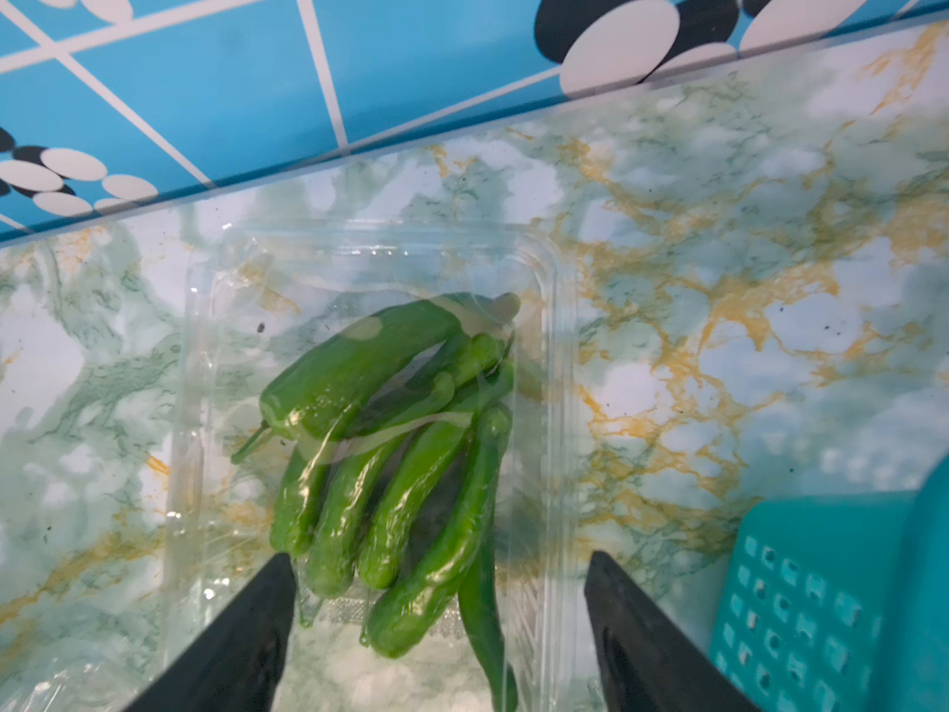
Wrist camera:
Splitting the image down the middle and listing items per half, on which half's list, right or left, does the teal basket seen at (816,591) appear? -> Right.
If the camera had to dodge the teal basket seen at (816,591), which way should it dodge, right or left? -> Left.
